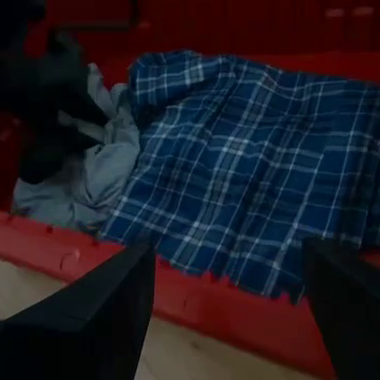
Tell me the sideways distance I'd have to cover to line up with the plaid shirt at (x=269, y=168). Right 65 mm
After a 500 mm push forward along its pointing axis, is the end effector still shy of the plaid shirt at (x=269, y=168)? No
